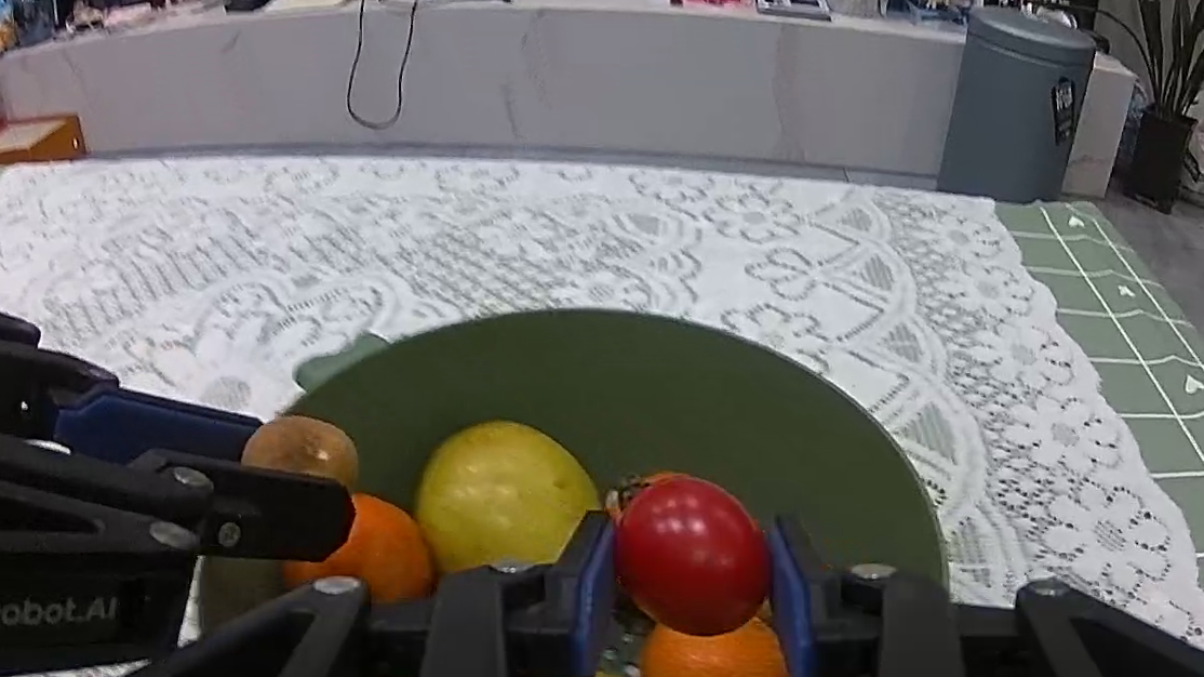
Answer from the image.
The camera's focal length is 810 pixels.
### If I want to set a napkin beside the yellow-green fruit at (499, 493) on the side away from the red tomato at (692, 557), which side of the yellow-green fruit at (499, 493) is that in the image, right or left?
Left

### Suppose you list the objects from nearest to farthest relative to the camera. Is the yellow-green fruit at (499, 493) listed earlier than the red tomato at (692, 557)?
No

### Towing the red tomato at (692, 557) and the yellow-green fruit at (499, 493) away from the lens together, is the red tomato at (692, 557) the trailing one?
Yes

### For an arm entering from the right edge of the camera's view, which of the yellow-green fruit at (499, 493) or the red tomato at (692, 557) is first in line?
The red tomato

